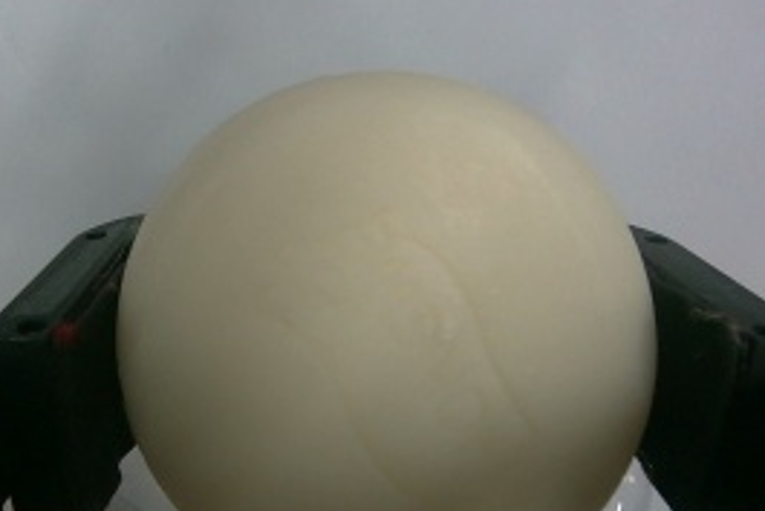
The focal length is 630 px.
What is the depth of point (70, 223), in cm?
17.1
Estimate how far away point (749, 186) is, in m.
0.158
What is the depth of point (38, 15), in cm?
17.1
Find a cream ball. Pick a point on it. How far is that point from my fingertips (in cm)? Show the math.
Where the fingertips would meet: pixel (362, 281), depth ~ 11.4 cm
Cream ball: pixel (388, 350), depth ~ 6.7 cm
Ahead = object depth - fingertip depth = 6.7 - 11.4 = -4.7 cm
Right of the fingertips ~ -0.1 cm
Down from the fingertips ~ 0.4 cm
Total distance = sqrt(ahead**2 + right**2 + down**2) = sqrt((-4.7)**2 + (-0.1)**2 + 0.4**2) = 4.7 cm
